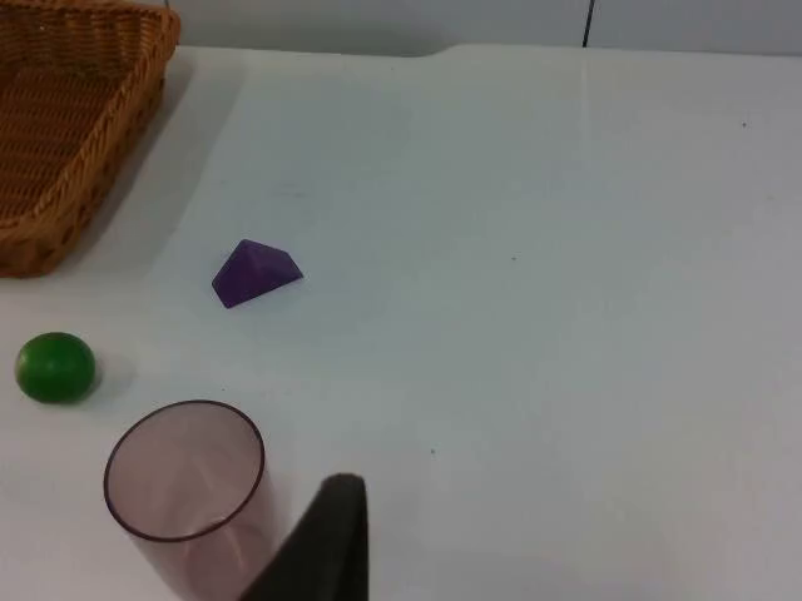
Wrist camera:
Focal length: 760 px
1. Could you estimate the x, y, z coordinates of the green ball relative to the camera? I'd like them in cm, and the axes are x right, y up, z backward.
(-19.8, -2.5, -44.7)
